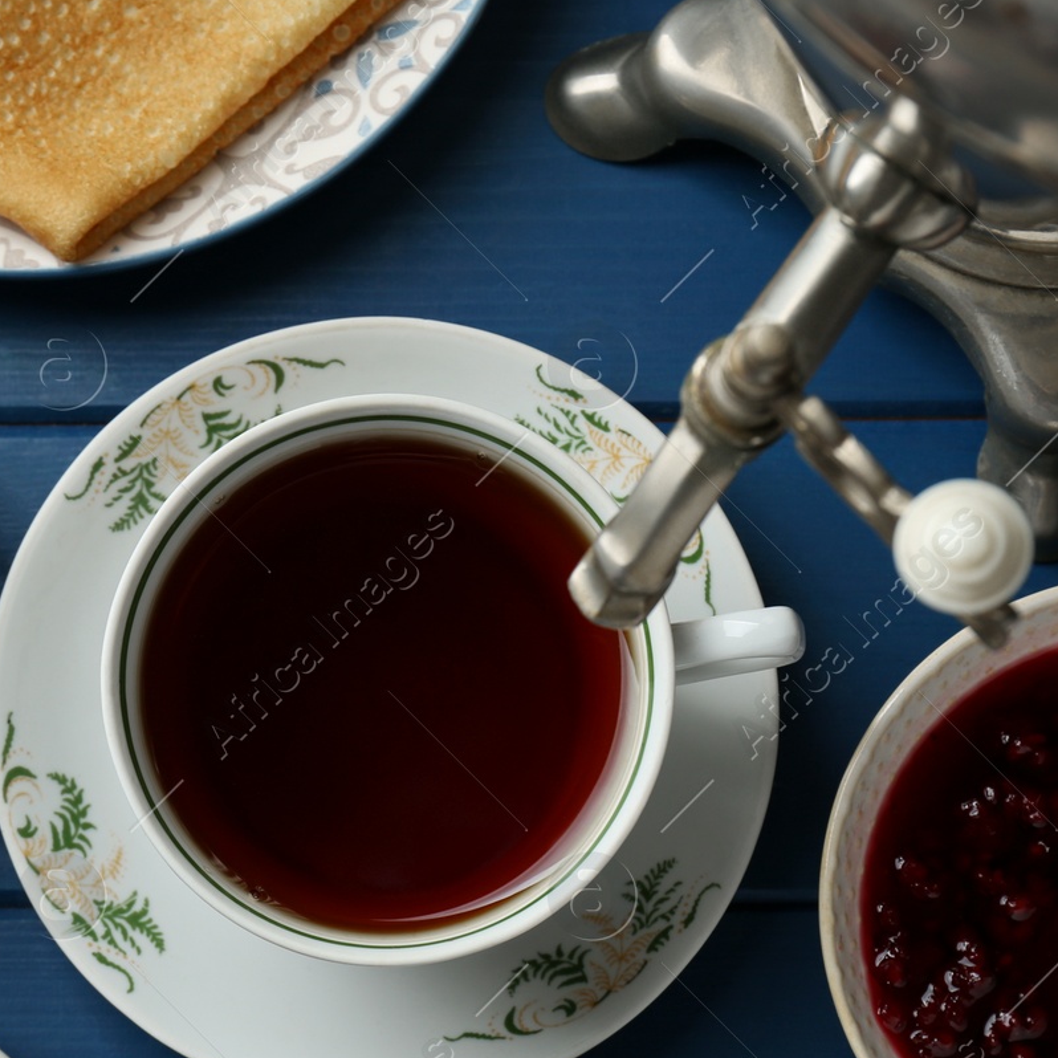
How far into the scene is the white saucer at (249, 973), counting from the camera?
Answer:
41.4 cm
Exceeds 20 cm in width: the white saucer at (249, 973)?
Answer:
no
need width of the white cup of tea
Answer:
9.8 cm
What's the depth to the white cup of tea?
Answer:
39.9 cm
